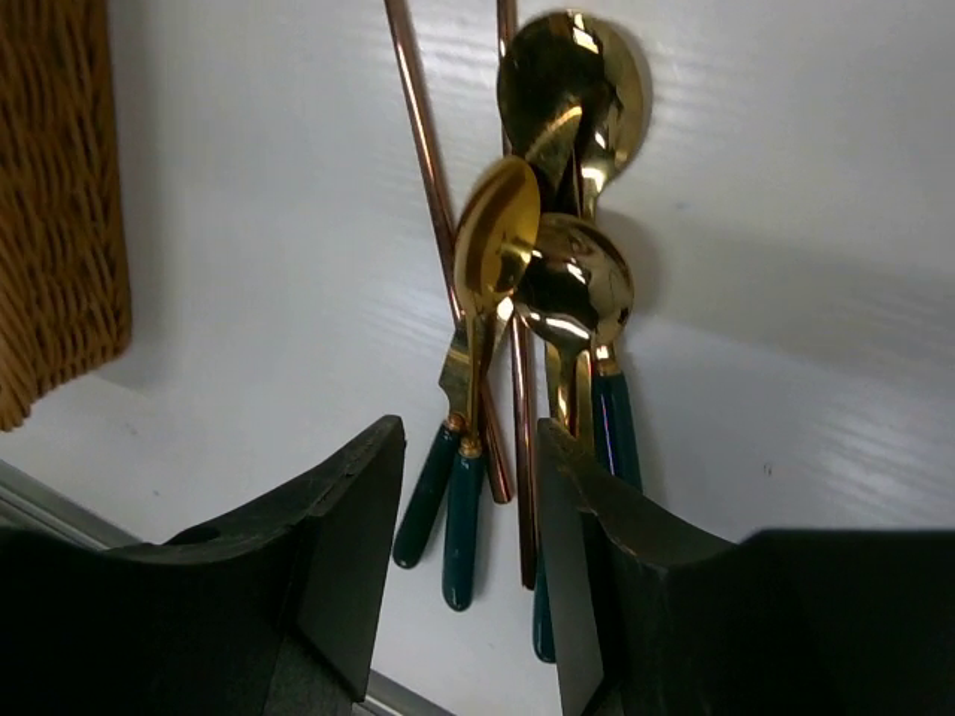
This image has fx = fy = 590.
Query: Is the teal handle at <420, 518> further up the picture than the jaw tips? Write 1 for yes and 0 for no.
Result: 0
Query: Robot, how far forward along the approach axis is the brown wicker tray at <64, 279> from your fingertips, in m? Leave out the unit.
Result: 0.091
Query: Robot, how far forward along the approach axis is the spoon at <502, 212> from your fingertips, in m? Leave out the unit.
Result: 0.059
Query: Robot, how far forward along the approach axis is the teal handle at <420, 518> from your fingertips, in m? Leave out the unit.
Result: 0.020
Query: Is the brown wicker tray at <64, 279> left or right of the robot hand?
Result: left
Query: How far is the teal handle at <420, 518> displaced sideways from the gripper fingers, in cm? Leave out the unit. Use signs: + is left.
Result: +2.3
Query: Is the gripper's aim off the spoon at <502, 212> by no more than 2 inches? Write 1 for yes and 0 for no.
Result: 1
